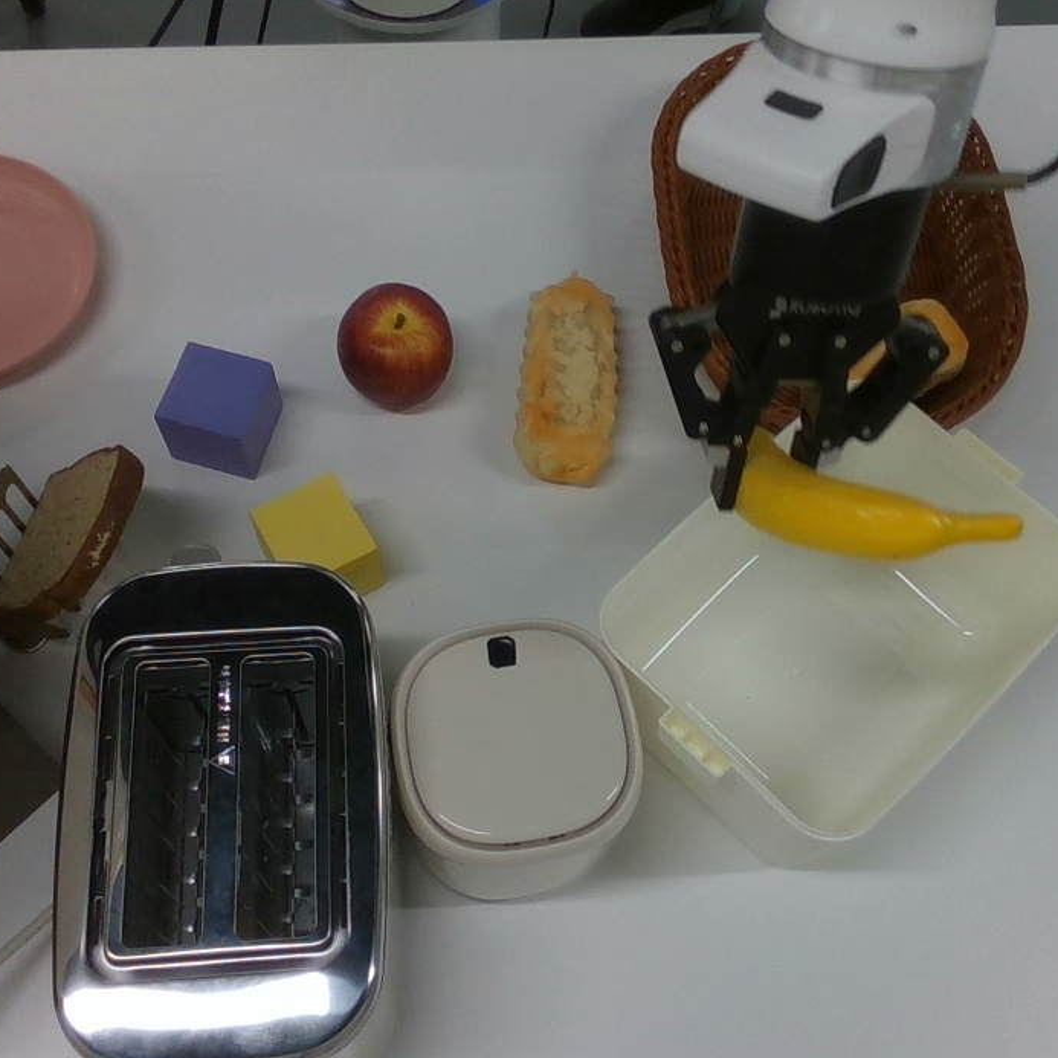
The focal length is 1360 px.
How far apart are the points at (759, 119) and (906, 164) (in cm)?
6.2
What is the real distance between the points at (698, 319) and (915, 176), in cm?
11.3
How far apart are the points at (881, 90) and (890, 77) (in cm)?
0.6
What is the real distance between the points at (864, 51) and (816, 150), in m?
0.044
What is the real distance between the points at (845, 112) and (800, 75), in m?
0.027
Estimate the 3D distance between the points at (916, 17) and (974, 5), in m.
0.024
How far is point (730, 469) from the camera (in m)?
0.649
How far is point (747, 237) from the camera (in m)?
0.575
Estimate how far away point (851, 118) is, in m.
0.495
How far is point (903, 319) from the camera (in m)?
0.614
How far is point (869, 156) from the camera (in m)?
0.498
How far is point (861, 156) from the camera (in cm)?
49.3
